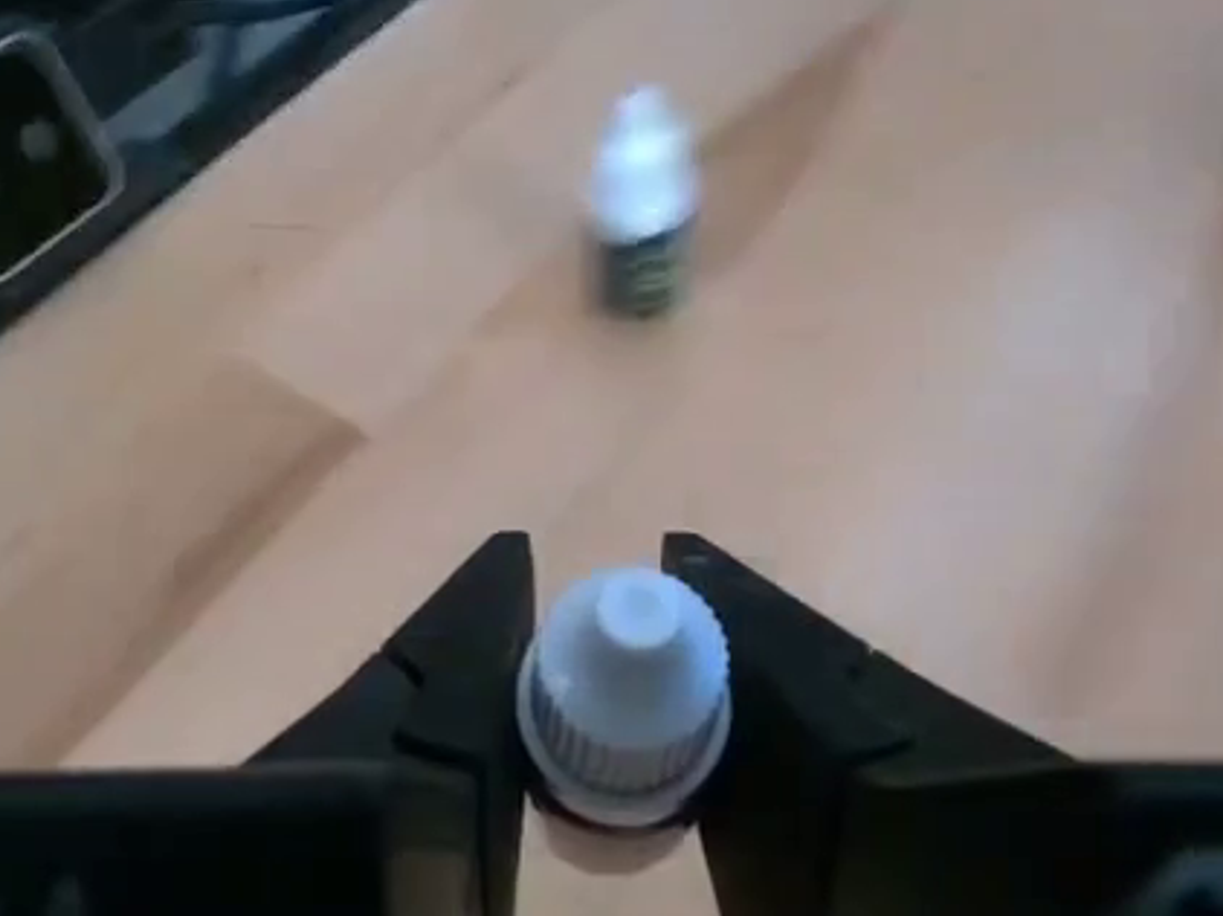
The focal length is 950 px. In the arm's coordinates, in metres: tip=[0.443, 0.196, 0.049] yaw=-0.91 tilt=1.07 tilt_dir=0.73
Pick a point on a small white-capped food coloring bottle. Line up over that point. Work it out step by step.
Small white-capped food coloring bottle: at (627, 688)
Spot straight below the gripper: (621, 742)
Gap right in the picture ≈ 0.002 m
Gap up in the picture ≈ -0.027 m (measured in the arm's xy plane; from this camera angle, the point appears above the landing spot)
Picture right, in the arm's axes = (cos(yaw), sin(yaw)) = (cos(-0.91), sin(-0.91)) = (0.614, -0.790)
Picture up, in the arm's axes = (-sin(yaw), cos(yaw)) = (0.790, 0.614)
Move = gap right × picture right + gap up × picture up = 0.002 × (0.614, -0.790) + (-0.027) × (0.790, 0.614) = (-0.020, -0.018) m
New position = tip + move = (0.443, 0.196) + (-0.020, -0.018) = (0.423, 0.178) m
Distance to move = √((-0.020)² + (-0.018)²) = 0.027 m
Lined up already (within 0.02 m)? 0.027 ≥ 0.02, so no
